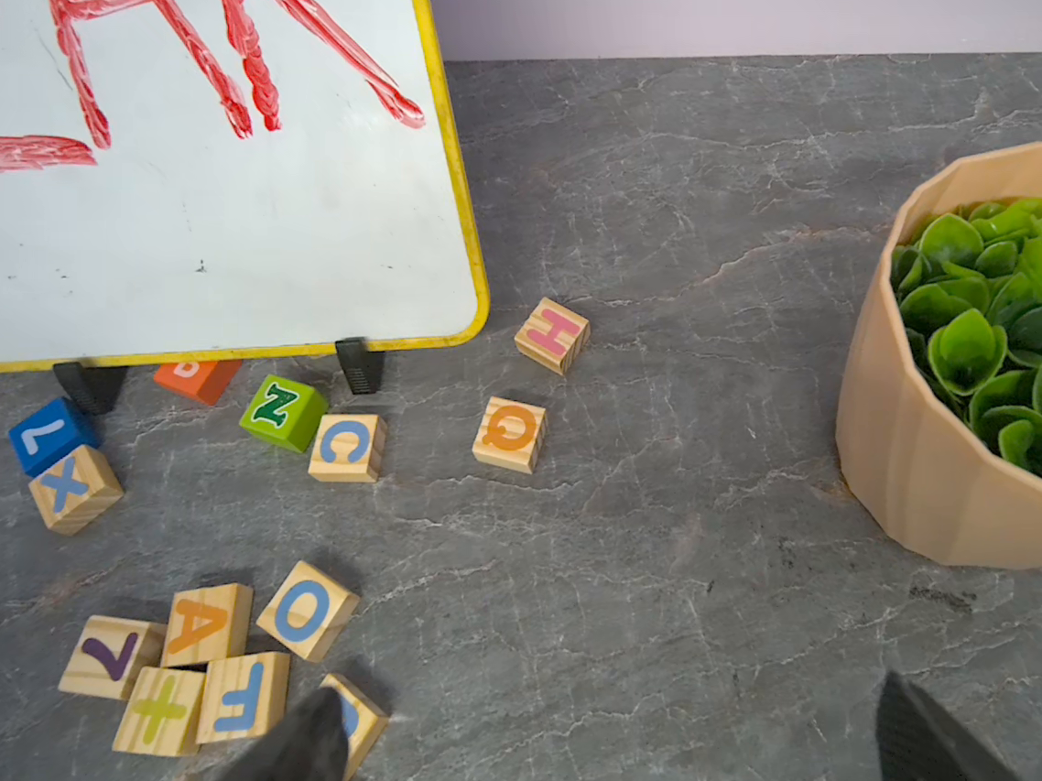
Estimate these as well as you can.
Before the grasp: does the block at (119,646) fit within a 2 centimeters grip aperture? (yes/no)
no
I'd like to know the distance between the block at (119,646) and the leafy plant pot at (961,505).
35.0 centimeters
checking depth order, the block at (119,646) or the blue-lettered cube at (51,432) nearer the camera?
the block
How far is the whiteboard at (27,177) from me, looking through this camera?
27.5 centimeters
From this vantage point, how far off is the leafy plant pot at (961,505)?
20.8 centimeters
